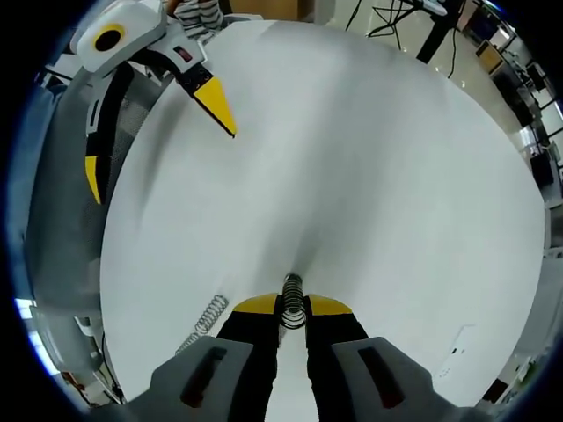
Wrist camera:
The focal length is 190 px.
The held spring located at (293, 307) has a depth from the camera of 104 mm.
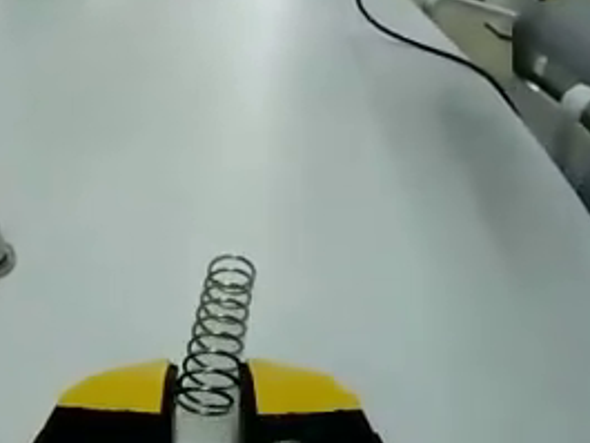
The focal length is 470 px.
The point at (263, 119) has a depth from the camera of 263 mm.
